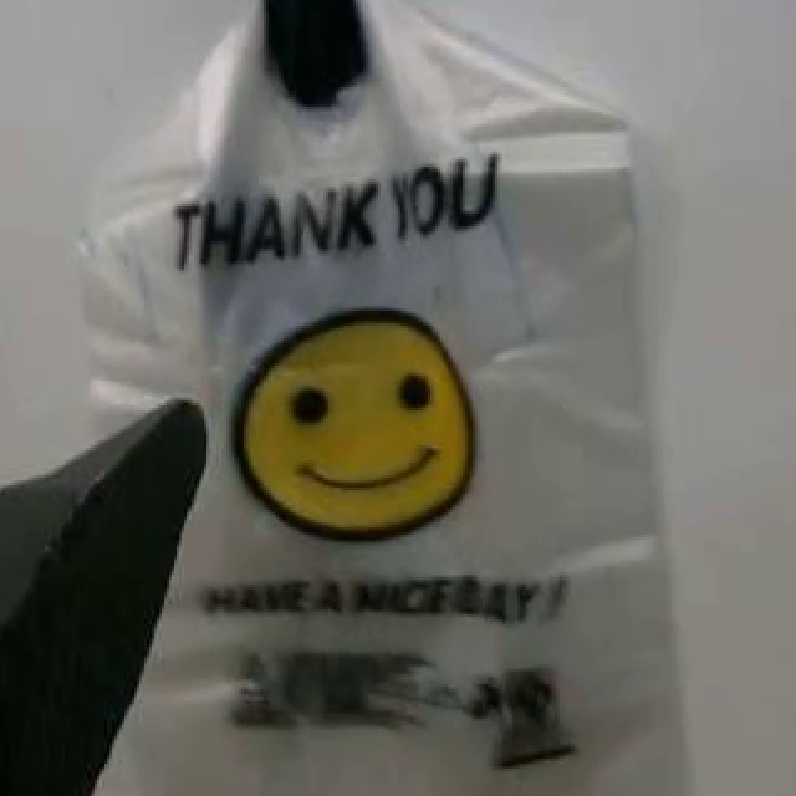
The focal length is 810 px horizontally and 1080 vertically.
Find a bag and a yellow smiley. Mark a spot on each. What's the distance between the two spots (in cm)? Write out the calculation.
Bag: pixel (416, 660), depth: about 42.4 cm
Yellow smiley: pixel (354, 419), depth: about 41.4 cm
Offset across the image: about 10.0 cm
Depth offset = 42.4 - 41.4 = 1.0 cm
Total distance = sqrt(offset across the image^2 + depth offset^2) = sqrt(10.0^2 + 1.0^2) = 10.0 cm
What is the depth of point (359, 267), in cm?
40.8
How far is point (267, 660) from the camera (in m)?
0.447
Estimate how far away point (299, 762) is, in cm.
45.4
